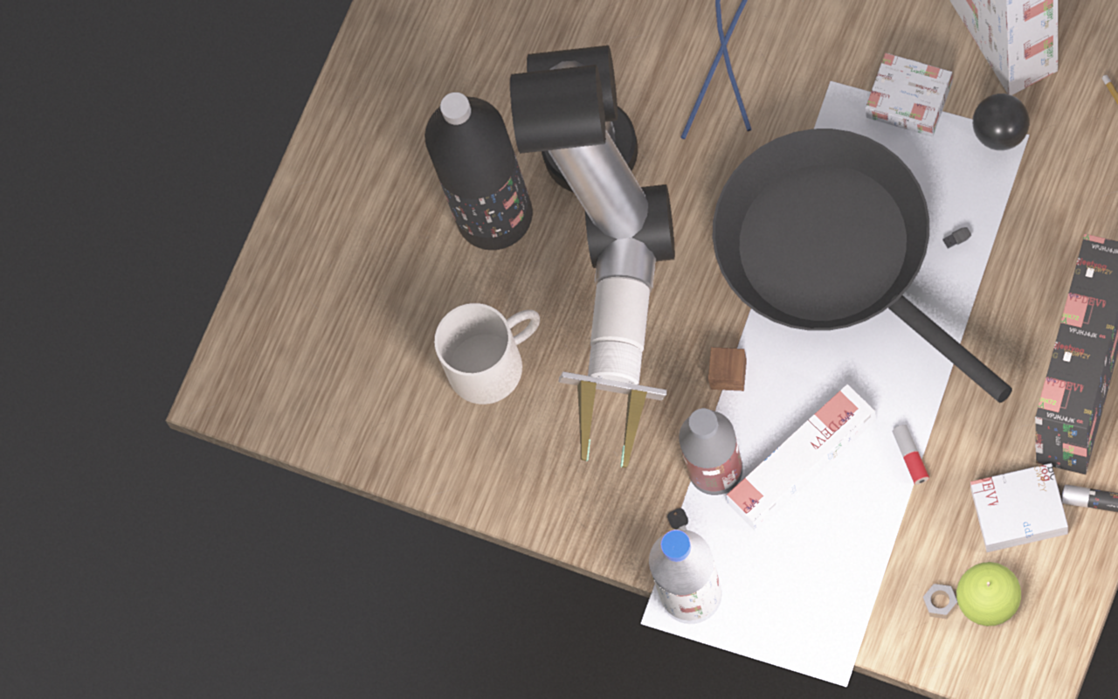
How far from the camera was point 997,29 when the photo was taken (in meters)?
4.274

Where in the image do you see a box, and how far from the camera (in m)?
(801, 457), 4.246 m

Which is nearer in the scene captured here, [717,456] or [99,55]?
[717,456]

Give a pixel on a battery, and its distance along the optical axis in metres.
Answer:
(1090,498), 4.209 metres

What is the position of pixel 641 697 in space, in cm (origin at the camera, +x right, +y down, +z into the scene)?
(10.8, 45.5, 513.1)

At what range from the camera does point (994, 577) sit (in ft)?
13.612

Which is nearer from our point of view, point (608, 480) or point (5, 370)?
point (608, 480)

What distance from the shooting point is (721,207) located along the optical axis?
4350 mm

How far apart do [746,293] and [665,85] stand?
0.928ft

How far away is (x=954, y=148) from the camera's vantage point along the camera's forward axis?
4.384 m

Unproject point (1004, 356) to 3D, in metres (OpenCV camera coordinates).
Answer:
(0.488, 0.007, 4.296)

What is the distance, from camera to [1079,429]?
4100 millimetres

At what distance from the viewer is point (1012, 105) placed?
4329 mm

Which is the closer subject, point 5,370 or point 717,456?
point 717,456

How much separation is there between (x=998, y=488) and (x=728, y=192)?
0.454 metres

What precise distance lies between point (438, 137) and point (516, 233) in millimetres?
246

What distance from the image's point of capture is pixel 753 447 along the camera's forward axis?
429.4 centimetres

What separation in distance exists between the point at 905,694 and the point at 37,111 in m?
1.483

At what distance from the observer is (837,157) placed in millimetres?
4382
